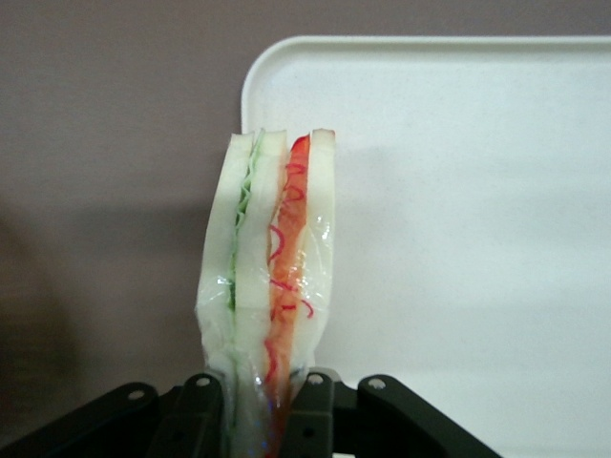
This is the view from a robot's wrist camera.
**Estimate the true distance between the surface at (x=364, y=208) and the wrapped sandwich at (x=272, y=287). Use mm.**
Best guess: 110 millimeters.

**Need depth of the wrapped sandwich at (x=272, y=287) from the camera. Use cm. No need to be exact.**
I'd estimate 12 centimeters.

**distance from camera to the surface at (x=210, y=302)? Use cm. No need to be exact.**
The camera is 13 centimeters from the surface at (x=210, y=302).

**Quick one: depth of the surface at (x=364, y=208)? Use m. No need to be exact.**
0.22 meters, roughly.

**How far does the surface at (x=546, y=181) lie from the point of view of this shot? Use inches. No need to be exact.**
Approximately 8 inches.

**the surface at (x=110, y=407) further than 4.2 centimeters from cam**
Yes.

